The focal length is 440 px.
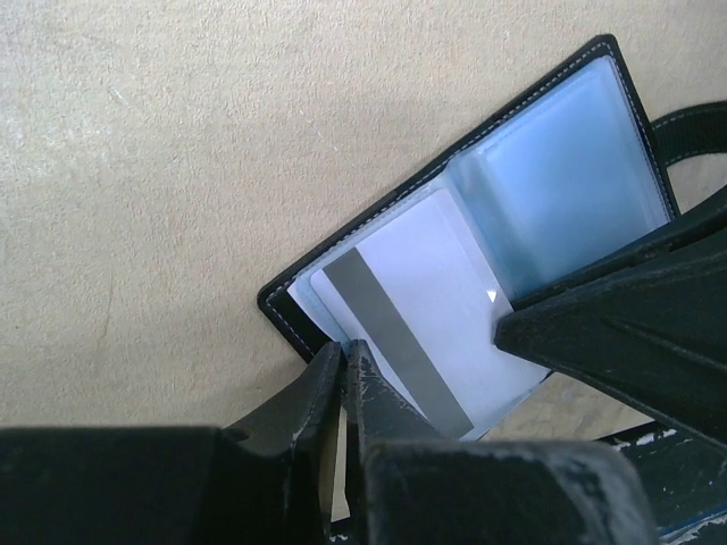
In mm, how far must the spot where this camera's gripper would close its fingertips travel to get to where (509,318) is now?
58

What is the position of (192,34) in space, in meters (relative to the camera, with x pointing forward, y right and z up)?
(0.119, -0.048, 0.066)

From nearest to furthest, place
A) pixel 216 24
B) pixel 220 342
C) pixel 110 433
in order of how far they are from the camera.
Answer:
pixel 110 433, pixel 216 24, pixel 220 342

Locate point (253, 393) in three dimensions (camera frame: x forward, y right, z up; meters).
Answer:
(0.149, -0.039, -0.039)

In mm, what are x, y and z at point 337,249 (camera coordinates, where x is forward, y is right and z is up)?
(144, -10, 9)

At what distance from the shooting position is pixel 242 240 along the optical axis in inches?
5.36

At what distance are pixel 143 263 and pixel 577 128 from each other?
5.94 inches

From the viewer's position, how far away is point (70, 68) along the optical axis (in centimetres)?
11.2

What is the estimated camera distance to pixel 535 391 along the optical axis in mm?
190

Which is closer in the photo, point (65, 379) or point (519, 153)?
point (65, 379)

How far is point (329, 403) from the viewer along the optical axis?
95mm

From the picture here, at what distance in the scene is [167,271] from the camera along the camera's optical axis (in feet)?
0.430

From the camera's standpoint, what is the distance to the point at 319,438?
2.90 inches

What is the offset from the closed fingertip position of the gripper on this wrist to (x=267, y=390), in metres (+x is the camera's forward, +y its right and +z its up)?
(0.002, -0.026, -0.014)

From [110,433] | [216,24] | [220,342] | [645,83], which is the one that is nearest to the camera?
[110,433]

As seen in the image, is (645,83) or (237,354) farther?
(645,83)

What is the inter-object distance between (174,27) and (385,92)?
6.3 cm

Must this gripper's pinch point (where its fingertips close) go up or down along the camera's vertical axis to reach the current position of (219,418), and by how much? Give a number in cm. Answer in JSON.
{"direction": "down", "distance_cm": 2.3}

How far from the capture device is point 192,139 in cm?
12.5

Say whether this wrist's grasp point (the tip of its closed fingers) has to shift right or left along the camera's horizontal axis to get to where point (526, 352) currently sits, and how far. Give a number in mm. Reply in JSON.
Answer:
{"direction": "right", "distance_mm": 63}

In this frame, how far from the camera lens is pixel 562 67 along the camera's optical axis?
0.158 meters

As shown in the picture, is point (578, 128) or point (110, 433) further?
point (578, 128)

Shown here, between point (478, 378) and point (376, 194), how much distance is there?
0.077m

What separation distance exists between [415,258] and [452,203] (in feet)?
0.072

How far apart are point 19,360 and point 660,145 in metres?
0.240

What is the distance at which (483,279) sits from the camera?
155 mm

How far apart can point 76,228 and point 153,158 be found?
29 mm
